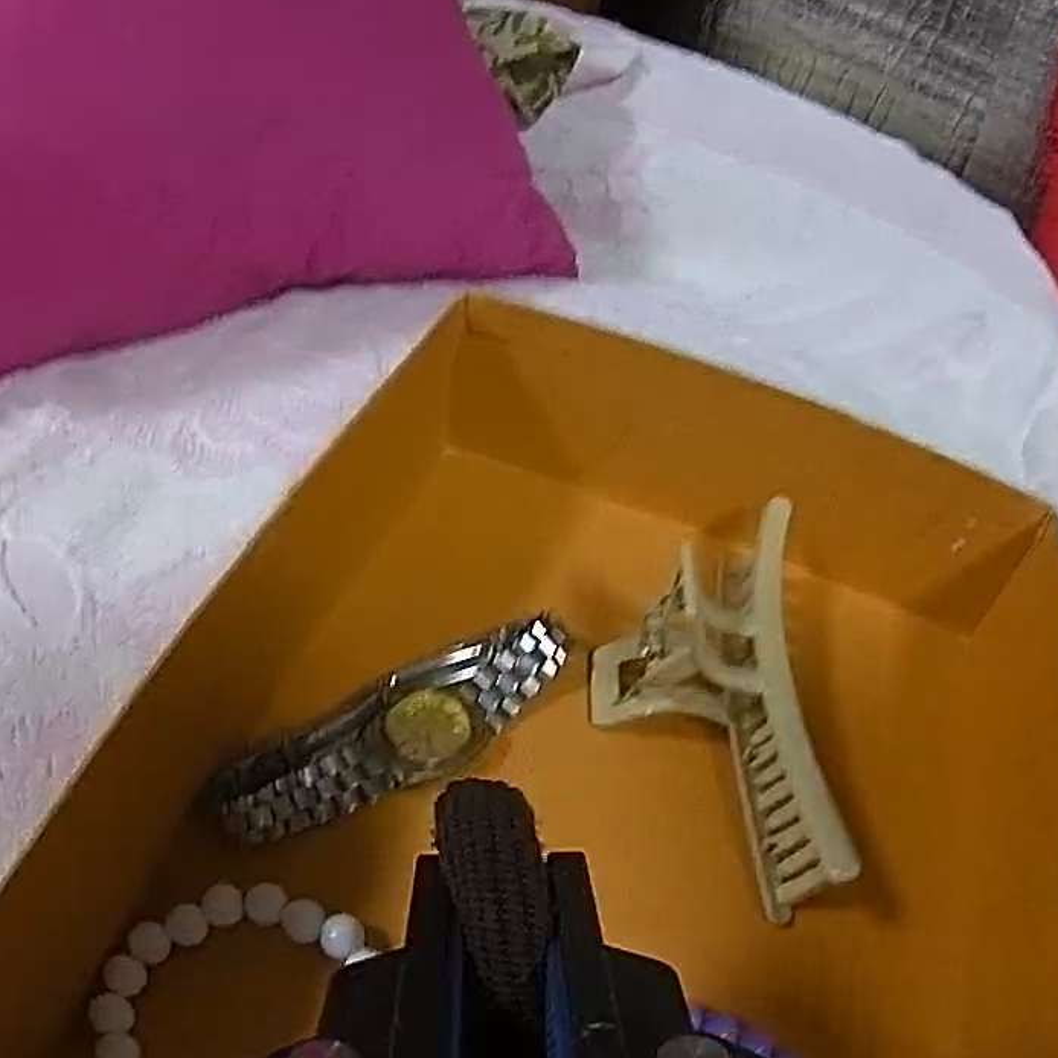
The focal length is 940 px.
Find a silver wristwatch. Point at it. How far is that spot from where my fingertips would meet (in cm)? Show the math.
Where the fingertips would meet: pixel (481, 884), depth: about 13.1 cm
Silver wristwatch: pixel (413, 726), depth: about 22.6 cm
Ahead = object depth - fingertip depth = 22.6 - 13.1 = 9.5 cm
Right of the fingertips: about -1.6 cm
Down from the fingertips: about -1.4 cm
Straight-line distance = sqrt(ahead^2 + right^2 + down^2) = sqrt(9.5^2 + (-1.6)^2 + (-1.4)^2) = 9.7 cm
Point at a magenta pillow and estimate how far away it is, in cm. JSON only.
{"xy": [101, 44], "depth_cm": 27.1}
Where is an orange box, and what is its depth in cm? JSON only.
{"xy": [532, 458], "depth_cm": 30.9}
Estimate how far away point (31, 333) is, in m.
0.307
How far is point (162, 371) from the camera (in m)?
0.339
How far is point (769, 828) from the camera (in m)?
0.214
